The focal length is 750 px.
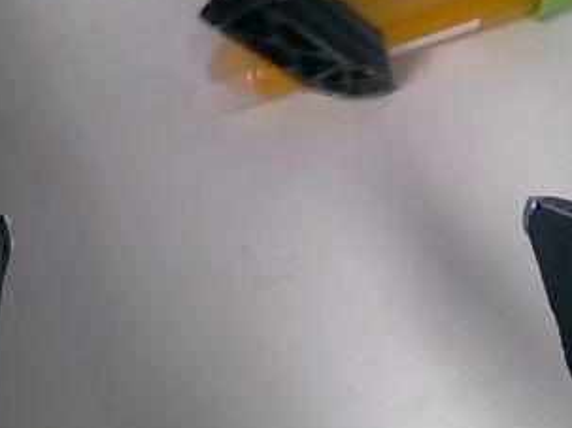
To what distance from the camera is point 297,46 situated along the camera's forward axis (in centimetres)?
21.0

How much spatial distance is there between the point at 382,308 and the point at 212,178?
0.067m

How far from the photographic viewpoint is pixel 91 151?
0.248m

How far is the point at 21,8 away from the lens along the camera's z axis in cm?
28.1

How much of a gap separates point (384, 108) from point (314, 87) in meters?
0.024

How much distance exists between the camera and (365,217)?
8.81 inches

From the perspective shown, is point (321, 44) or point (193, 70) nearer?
point (321, 44)

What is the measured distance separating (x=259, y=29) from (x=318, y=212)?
58 mm

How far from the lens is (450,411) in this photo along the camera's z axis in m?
0.198

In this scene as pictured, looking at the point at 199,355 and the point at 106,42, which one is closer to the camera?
the point at 199,355

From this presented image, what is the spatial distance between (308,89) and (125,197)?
69 mm

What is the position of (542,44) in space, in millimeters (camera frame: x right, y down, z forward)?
(79, -53, 240)

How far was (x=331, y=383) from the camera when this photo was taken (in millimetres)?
205

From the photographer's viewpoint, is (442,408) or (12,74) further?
(12,74)

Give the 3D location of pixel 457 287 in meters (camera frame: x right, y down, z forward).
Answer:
(0.046, 0.020, 0.211)

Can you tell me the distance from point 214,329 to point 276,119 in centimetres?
7.1

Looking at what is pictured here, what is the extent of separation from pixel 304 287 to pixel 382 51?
73 mm

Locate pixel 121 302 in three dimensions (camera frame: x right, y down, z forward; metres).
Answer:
(-0.050, 0.027, 0.224)

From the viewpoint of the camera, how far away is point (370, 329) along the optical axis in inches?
8.27

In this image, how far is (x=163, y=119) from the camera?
24.9 cm

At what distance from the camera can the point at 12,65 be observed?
10.65 inches
